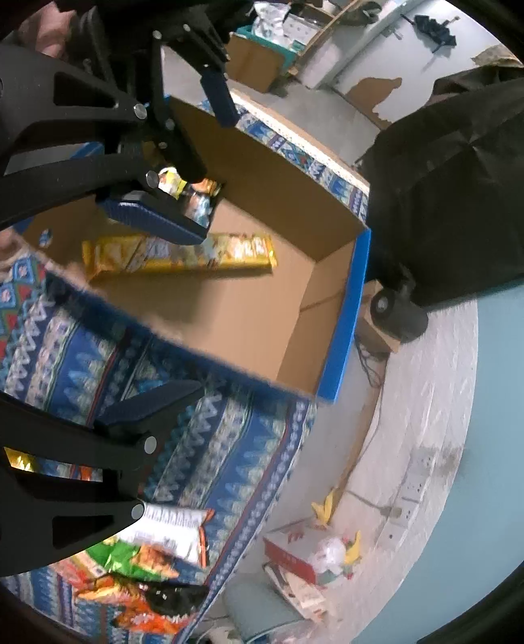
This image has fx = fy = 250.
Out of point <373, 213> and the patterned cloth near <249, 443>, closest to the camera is the patterned cloth near <249, 443>.
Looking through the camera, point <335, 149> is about 120.7 cm away.
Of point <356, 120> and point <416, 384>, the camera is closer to point <416, 384>.
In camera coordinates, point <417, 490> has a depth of 47.1 cm.
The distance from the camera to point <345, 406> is 79.7 cm.
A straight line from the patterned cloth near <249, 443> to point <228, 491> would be 7.0 cm long.
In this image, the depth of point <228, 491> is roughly 23.4 cm.
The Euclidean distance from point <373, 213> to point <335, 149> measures 90.9 cm.
